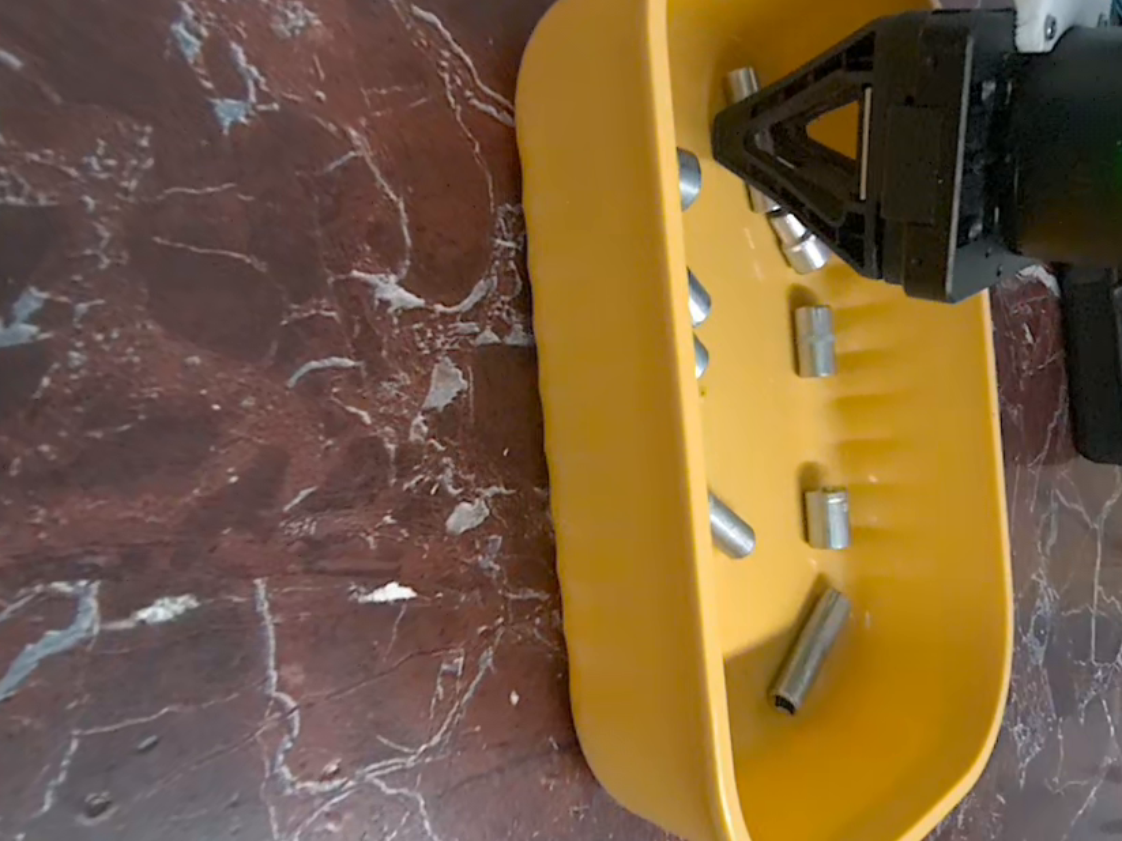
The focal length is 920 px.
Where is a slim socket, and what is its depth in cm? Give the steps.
Location: (828, 615)
Edge pixels: (784, 710), (837, 591)
Apparent size = sqrt((837 - 784)^2 + (710 - 591)^2) = 130 px
Actual size: about 4.6 cm
Depth = focal length * actual size / apparent size = 920 * 4.6 / 130 = 32.6 cm
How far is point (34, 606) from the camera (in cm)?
16.5
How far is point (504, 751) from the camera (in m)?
0.24
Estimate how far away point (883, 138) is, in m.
0.24
